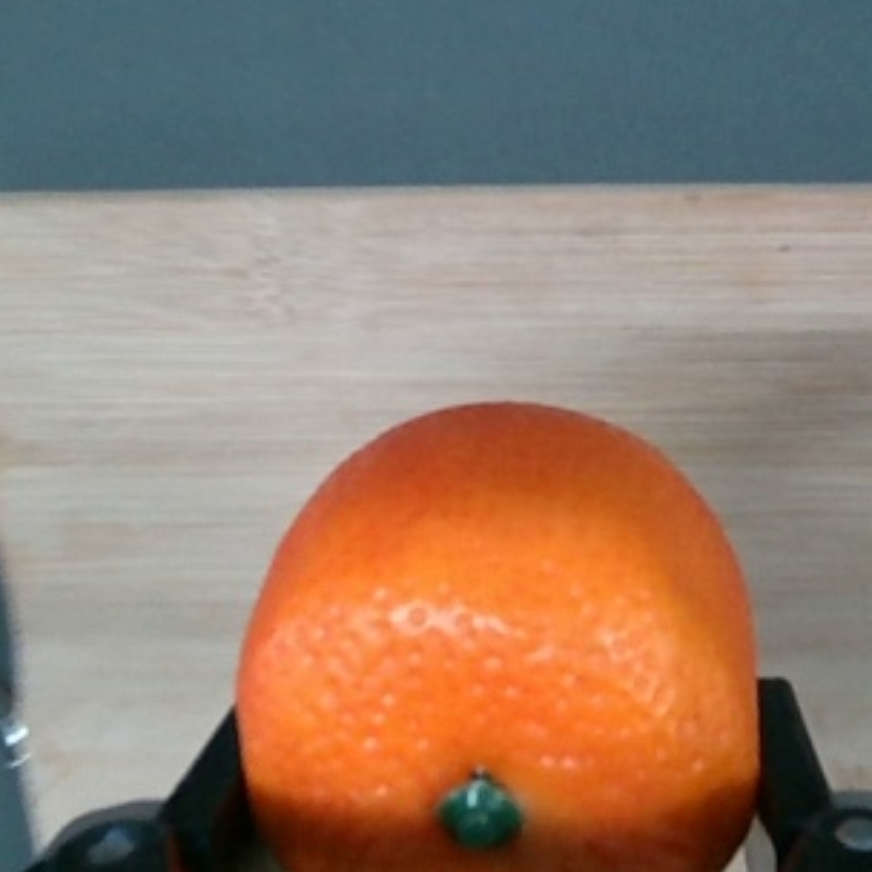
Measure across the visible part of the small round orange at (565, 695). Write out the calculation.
True size: about 6.1 cm
Endpoints: (236, 695), (755, 695)
Size in pixels = 755 - 236 = 519 px
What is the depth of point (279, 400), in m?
0.301
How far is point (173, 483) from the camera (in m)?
0.310
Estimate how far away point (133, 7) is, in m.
0.288
